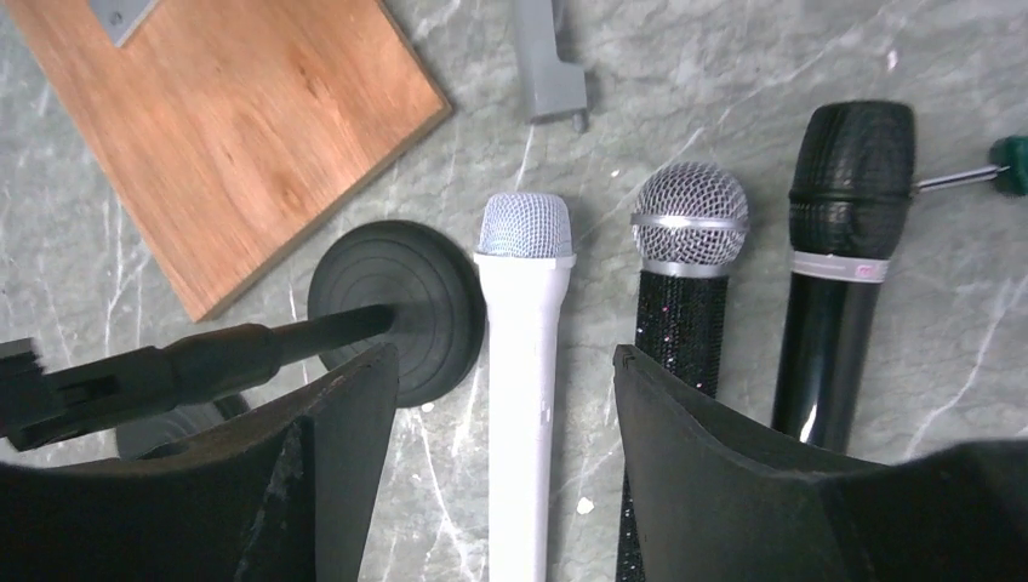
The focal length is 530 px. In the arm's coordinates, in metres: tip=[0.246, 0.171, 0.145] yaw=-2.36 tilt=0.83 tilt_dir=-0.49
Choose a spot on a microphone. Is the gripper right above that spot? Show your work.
Microphone: at (851, 190)
Where the gripper would land: (595, 302)
Error right in the picture ≈ 0.108 m
Error up in the picture ≈ 0.052 m
Picture right, in the arm's axes = (cos(yaw), sin(yaw)) = (cos(-2.36), sin(-2.36)) = (-0.710, -0.704)
Picture up, in the arm's axes = (-sin(yaw), cos(yaw)) = (0.704, -0.710)
Move = error right × picture right + error up × picture up = 0.108 × (-0.710, -0.704) + 0.052 × (0.704, -0.710) = (-0.040, -0.113) m
New position = tip + move = (0.246, 0.171) + (-0.040, -0.113) = (0.206, 0.058) m
Length of the move = √((-0.040)² + (-0.113)²) = 0.120 m
Lined up (within 0.02 m)? 0.120 ≥ 0.02, so no
